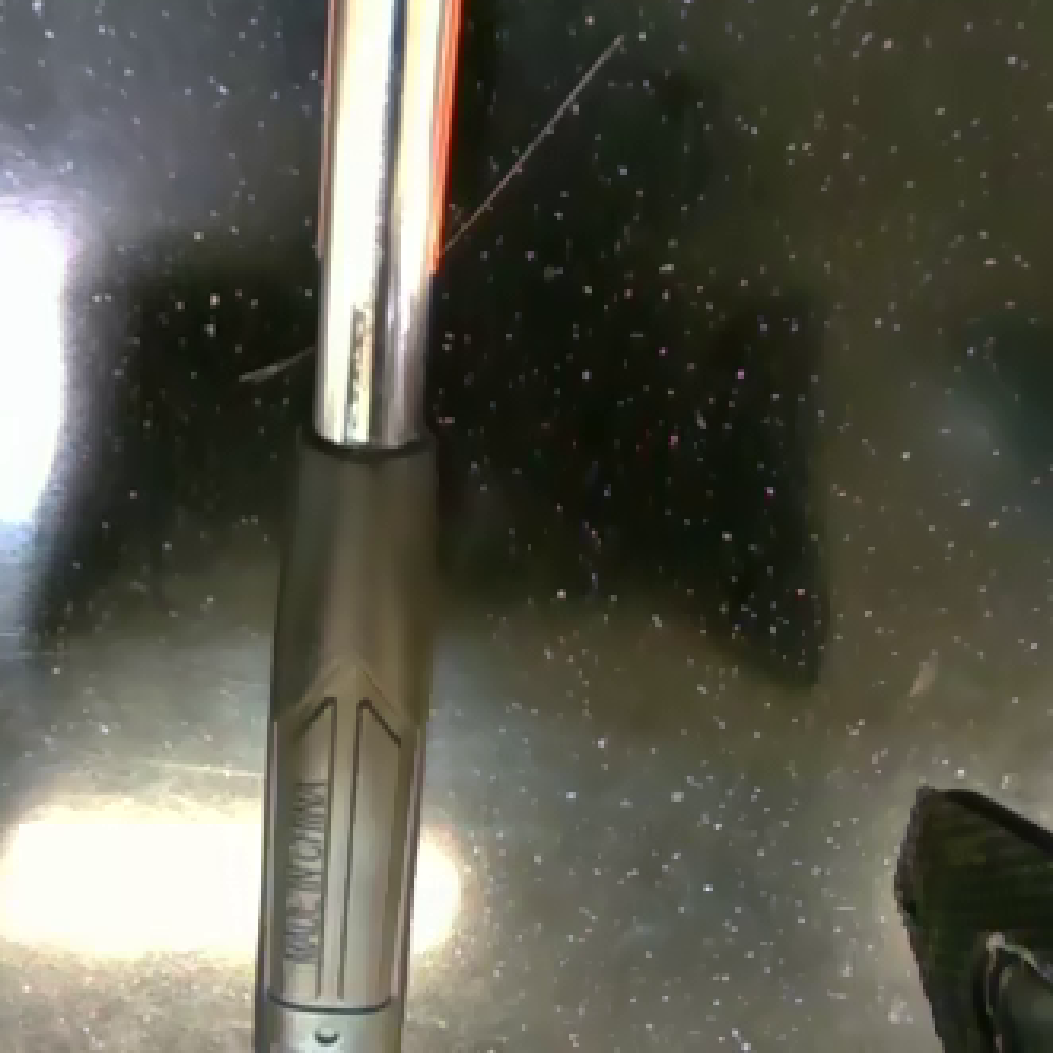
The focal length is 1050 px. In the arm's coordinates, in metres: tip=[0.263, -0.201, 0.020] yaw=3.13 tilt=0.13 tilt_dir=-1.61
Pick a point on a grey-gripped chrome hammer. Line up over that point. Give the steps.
Grey-gripped chrome hammer: pixel (354, 707)
Going straight down, the gripper lands at: (424, 779)
Gap right in the image ≈ -0.007 m
Gap up in the image ≈ 0.010 m
Image right, in the arm's axes = (cos(yaw), sin(yaw)) = (cos(3.13), sin(3.13)) = (-1.000, 0.012)
Image up, in the arm's axes = (-sin(yaw), cos(yaw)) = (-0.012, -1.000)
Move = gap right * image right + gap up * image up = -0.007 * (-1.000, 0.012) + 0.010 * (-0.012, -1.000) = (0.007, -0.010) m
New position = tip + move = (0.263, -0.201) + (0.007, -0.010) = (0.270, -0.211) m
Length of the move = sqrt(0.007^2 + (-0.010)^2) = 0.012 m
Lined up before the move (within 0.02 m)? 0.012 < 0.02, so yes
